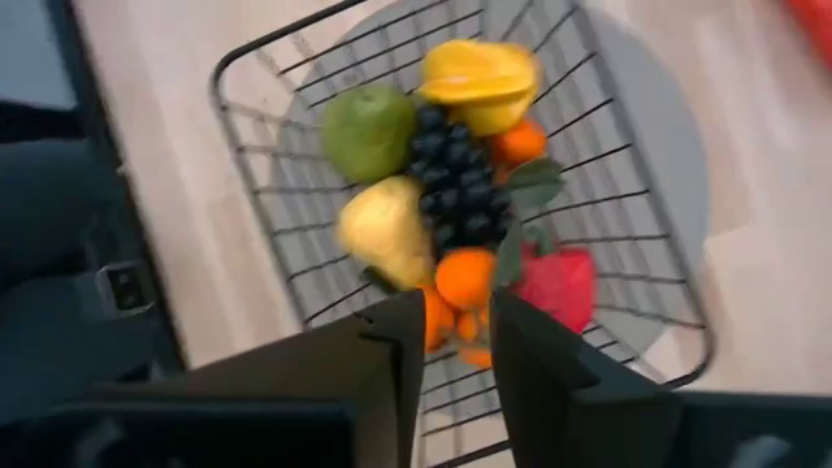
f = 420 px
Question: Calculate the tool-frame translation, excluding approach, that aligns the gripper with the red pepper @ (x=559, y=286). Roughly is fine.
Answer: 9 cm right / 8 cm down.

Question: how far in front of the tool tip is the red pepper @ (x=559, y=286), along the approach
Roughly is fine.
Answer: 17 cm.

